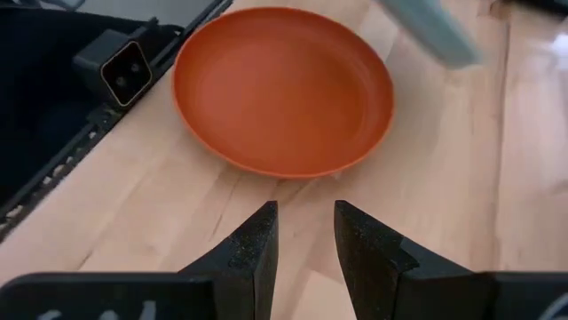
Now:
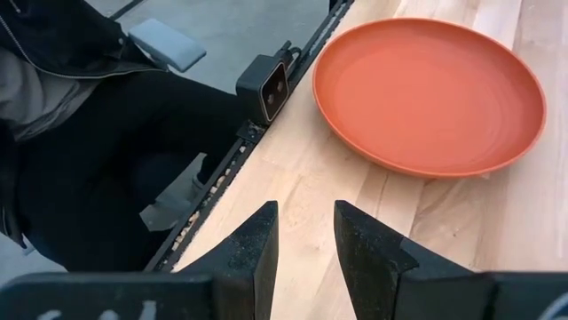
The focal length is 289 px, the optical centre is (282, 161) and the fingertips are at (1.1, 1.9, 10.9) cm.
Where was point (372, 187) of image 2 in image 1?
[223, 185]
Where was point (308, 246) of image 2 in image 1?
[145, 246]
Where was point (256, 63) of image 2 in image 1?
[102, 39]
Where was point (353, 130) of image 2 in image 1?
[212, 125]
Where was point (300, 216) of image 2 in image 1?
[142, 212]
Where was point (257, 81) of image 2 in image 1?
[100, 59]
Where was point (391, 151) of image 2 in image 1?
[247, 153]
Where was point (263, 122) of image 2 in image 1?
[117, 106]
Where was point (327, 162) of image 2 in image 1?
[181, 156]
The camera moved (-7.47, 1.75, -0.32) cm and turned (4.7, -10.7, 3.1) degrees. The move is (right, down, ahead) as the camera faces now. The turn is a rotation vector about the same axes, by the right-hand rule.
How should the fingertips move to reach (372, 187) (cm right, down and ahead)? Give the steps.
In image 1: (223, 185)
Lens distortion: small
Corrected for the turn = (223, 185) rotated by (-4.7, 10.7, -3.1) degrees = (279, 210)
Shift in x = 279 - 372 = -93 px
Pixels from centre = 279 - 282 = -3 px
Depth = (focal length × move right - pixels from centre × move ahead) / shift = (289 × (-7.47) - (-3) × (-0.32)) / (-93) = (-2158.83 - 0.96) / (-93) = -2159.79 / (-93) = 23.2 cm
Right of the camera = (x - centre x) × depth / focal length = (372 - 282) × 23.2 / 289 = 7.2 cm
Down from the camera = (y - centre y) × depth / focal length = (187 - 161) × 23.2 / 289 = 2.1 cm
Offset = (right, down, depth) - fingertips = (7.2, 2.1, 23.2) - (1.1, 1.9, 10.9) = (6.1, 0.2, 12.3) cm
Would closing now pinch that exact spot? no
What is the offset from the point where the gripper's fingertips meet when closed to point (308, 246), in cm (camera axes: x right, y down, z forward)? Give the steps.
In image 1: (145, 246)
Lens distortion: small
Corrected for the turn = (145, 246) rotated by (-4.7, 10.7, -3.1) degrees = (209, 272)
Shift in x = 209 - 308 = -99 px
Pixels from centre = 209 - 282 = -73 px
Depth = (focal length × move right - pixels from centre × move ahead) / shift = (289 × (-7.47) - (-73) × (-0.32)) / (-99) = (-2158.83 - 23.36) / (-99) = -2182.19 / (-99) = 22.0 cm
Right of the camera = (x - centre x) × depth / focal length = (308 - 282) × 22.0 / 289 = 2.0 cm
Down from the camera = (y - centre y) × depth / focal length = (246 - 161) × 22.0 / 289 = 6.5 cm
Offset = (right, down, depth) - fingertips = (2.0, 6.5, 22.0) - (1.1, 1.9, 10.9) = (0.9, 4.6, 11.1) cm
Would closing now pinch that exact spot? no
